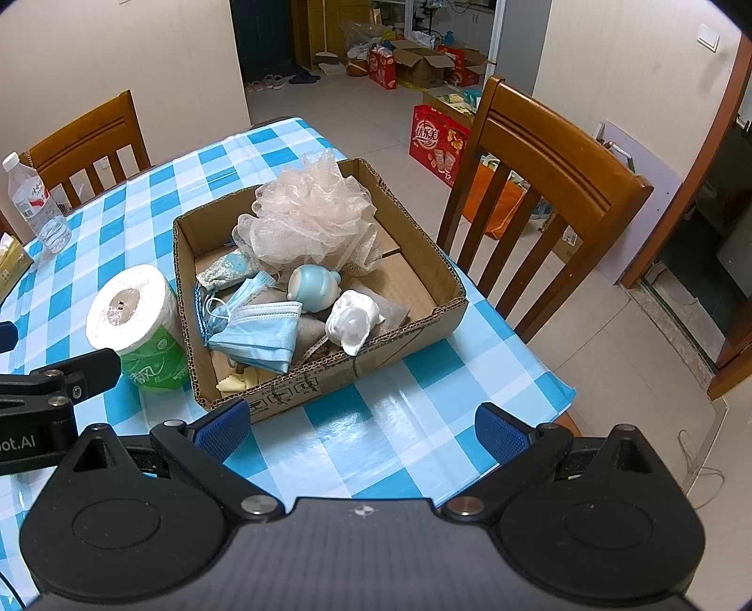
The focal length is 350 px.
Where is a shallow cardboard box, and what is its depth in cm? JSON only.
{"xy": [423, 263], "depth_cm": 36.8}
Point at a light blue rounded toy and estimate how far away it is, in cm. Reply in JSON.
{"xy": [313, 287], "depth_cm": 31.7}
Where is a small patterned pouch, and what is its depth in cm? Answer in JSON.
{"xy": [229, 270], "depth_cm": 36.3}
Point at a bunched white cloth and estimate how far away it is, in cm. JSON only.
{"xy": [352, 321], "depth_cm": 27.7}
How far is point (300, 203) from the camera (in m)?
0.31
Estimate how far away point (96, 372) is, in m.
0.12
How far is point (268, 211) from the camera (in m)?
0.32
